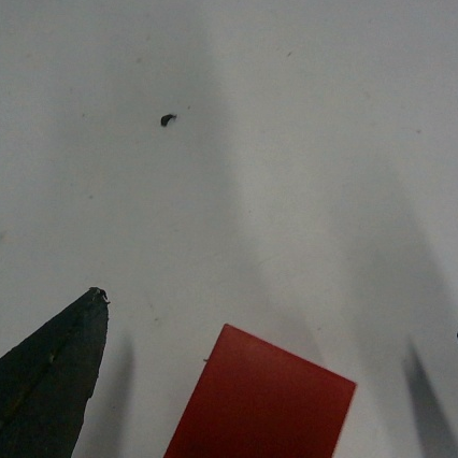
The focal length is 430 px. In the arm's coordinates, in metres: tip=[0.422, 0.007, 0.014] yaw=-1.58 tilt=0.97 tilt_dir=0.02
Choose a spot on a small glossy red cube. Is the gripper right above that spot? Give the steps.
Small glossy red cube: at (261, 399)
Where the gripper would land: (282, 333)
Gap right in the image ≈ -0.006 m
Gap up in the image ≈ -0.020 m
Image right, in the arm's axes = (cos(yaw), sin(yaw)) = (cos(-1.58), sin(-1.58)) = (-0.009, -1.000)
Image up, in the arm's axes = (-sin(yaw), cos(yaw)) = (1.000, -0.009)
Move = gap right × image right + gap up × image up = -0.006 × (-0.009, -1.000) + (-0.020) × (1.000, -0.009) = (-0.020, 0.006) m
Target = tip + move = (0.422, 0.007) + (-0.020, 0.006) = (0.402, 0.013) m
Length of the move = √((-0.020)² + 0.006²) = 0.021 m
Lined up (within 0.02 m)? 0.021 ≥ 0.02, so no
